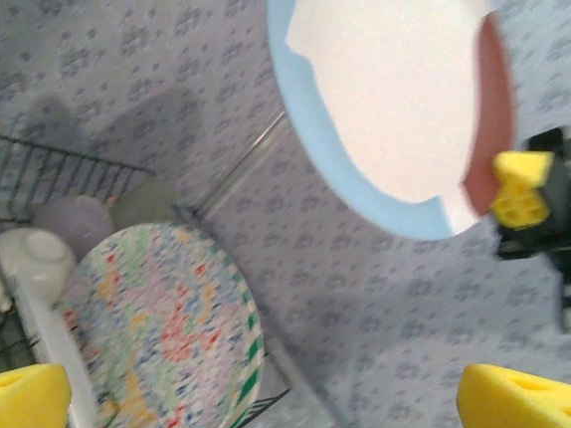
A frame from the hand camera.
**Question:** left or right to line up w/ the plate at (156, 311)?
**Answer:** Left for the plate at (156, 311).

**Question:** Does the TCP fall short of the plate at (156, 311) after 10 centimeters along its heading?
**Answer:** yes

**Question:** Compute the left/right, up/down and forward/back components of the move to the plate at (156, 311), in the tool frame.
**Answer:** Move 11.3 centimeters left, 17.9 centimeters down and 27.5 centimeters forward.

